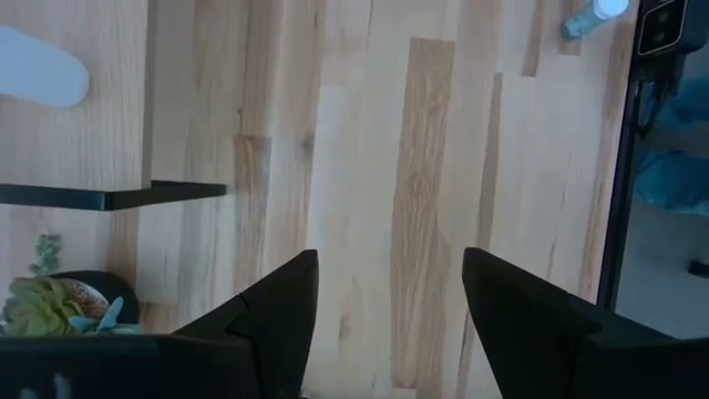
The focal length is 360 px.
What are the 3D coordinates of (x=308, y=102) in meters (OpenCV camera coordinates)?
(-0.051, -0.104, 0.369)

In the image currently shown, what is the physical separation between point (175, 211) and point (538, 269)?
1.288ft

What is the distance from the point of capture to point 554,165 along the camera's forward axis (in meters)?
0.379

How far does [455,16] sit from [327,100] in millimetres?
158

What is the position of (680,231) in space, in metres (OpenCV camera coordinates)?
(1.113, 0.095, 1.223)

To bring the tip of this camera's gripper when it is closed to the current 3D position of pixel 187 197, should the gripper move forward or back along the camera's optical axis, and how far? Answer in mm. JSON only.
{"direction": "forward", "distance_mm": 174}

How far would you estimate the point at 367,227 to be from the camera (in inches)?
14.95

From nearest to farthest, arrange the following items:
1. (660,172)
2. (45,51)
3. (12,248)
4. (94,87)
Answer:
(45,51)
(94,87)
(12,248)
(660,172)

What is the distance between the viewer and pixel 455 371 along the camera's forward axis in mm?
394

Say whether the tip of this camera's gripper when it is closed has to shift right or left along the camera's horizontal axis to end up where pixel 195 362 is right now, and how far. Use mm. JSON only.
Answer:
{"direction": "left", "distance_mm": 29}

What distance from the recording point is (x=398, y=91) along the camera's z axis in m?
0.370

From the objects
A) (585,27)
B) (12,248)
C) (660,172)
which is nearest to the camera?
(585,27)

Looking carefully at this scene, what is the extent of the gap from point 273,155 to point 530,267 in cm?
30.0

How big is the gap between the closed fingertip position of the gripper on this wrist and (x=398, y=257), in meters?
0.278

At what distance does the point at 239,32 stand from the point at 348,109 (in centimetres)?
13.4

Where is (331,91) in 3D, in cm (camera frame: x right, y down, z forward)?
(-2.7, -11.5, 36.8)

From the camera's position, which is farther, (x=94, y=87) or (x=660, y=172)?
(x=660, y=172)

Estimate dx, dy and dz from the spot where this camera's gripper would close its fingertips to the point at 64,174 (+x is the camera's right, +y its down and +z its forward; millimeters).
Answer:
(-195, -37, 114)

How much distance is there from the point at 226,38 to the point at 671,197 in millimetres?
1233

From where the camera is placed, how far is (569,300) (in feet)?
0.230

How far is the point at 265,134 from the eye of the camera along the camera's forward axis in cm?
37.0

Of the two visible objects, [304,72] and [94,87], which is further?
[304,72]

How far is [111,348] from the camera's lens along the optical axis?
0.116ft

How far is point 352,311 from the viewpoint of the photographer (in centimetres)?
38.6

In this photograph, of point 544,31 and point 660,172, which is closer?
point 544,31

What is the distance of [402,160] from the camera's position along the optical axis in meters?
0.375

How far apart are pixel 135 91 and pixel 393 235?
25.9cm
